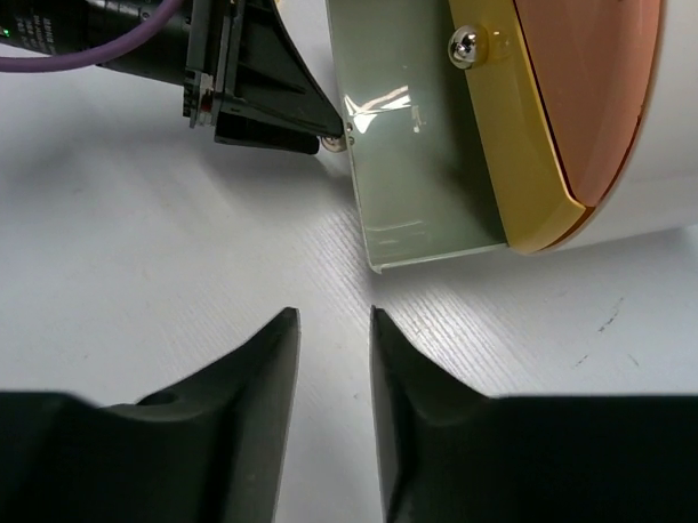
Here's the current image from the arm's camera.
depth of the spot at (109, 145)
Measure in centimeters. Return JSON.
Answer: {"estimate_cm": 40}
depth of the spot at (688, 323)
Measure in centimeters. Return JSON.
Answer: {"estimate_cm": 34}
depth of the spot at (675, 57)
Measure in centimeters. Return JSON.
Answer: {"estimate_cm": 14}
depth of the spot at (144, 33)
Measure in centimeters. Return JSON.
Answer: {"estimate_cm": 26}
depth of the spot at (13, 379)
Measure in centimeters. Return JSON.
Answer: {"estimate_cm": 36}
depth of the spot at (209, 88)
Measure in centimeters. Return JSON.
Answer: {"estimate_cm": 27}
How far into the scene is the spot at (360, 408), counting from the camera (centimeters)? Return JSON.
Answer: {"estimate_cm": 34}
